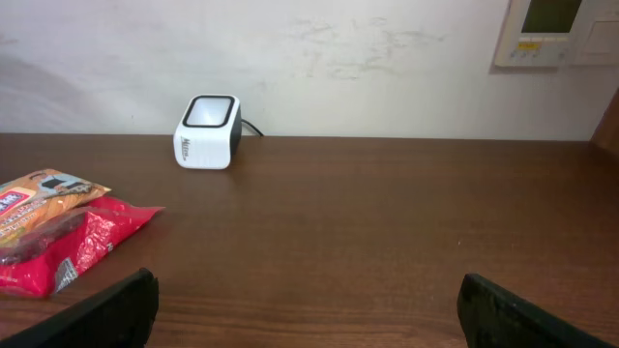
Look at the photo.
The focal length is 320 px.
In the photo, does the yellow printed snack bag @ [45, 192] appear to the left of the hand? True or false? -> True
Forward distance along the gripper's pointing direction, fingertips to the yellow printed snack bag? Measure in m. A rough figure will do. -> 0.25
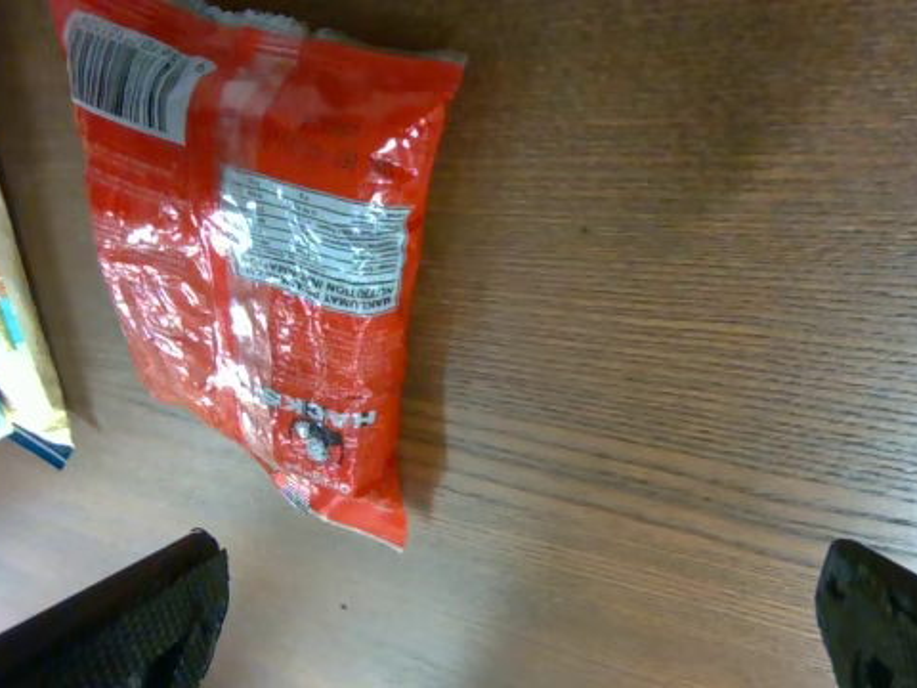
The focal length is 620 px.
In the photo, does the white nutrition label @ [319, 239] appear to the left of the hand? True or false? -> True
Forward distance along the gripper's pointing direction, fingertips to the red snack bag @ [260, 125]? Measure in m. A rough figure will do. -> 0.07
